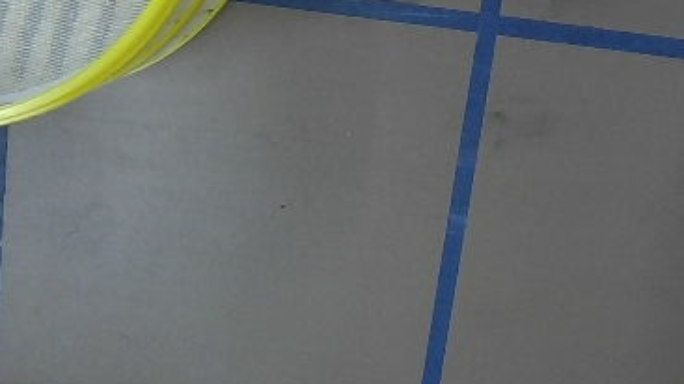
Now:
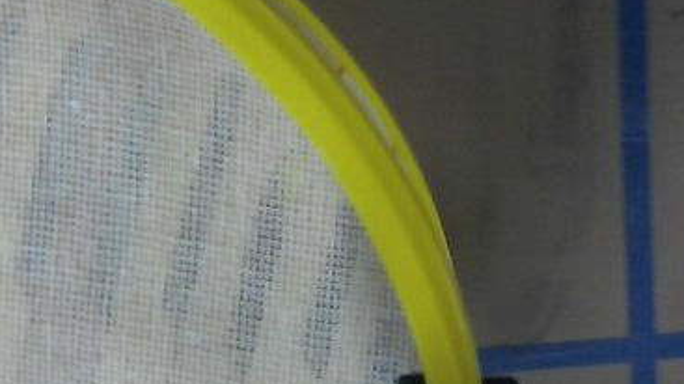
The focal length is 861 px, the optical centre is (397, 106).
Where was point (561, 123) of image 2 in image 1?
out of view
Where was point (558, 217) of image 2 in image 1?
out of view
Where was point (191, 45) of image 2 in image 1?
out of view
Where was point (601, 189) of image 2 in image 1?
out of view
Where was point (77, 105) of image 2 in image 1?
out of view
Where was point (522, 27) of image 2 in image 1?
out of view
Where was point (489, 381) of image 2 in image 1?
on the gripper
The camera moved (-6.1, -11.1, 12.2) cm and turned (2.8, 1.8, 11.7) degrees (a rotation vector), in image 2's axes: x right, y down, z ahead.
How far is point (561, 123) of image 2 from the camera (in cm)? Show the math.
In image 1: out of view, so can't triangulate
Depth: about 28.8 cm
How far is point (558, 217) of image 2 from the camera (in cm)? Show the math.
In image 1: out of view, so can't triangulate
Depth: about 29.2 cm
